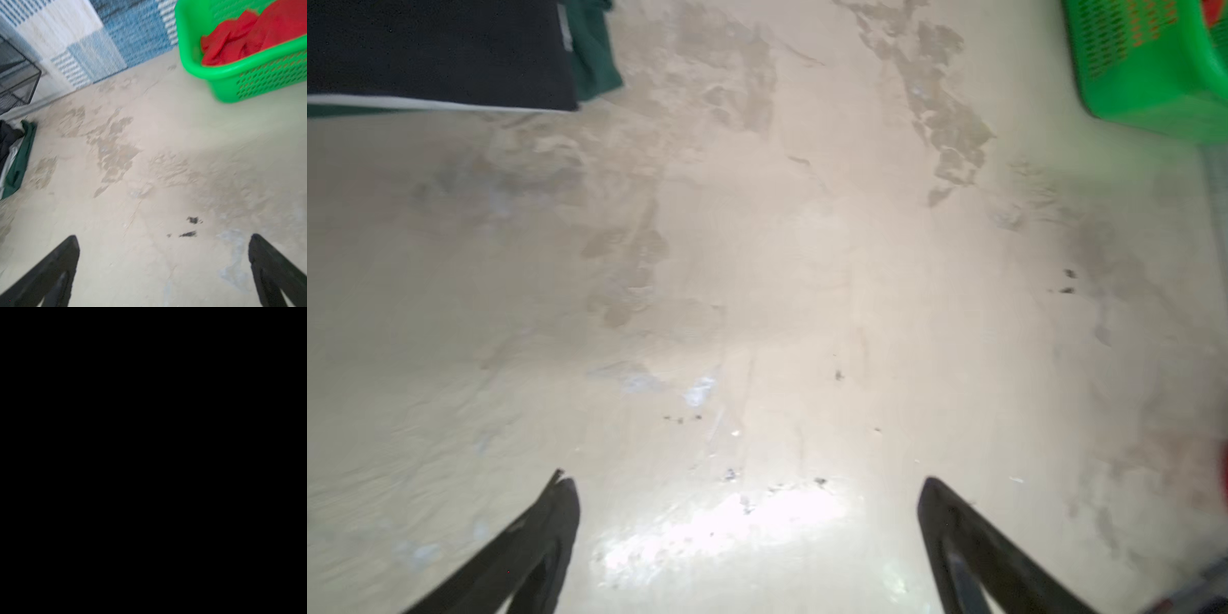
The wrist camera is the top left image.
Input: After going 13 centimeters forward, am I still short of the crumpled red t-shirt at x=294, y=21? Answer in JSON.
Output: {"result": true}
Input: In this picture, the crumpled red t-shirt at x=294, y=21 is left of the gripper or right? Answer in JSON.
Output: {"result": "right"}
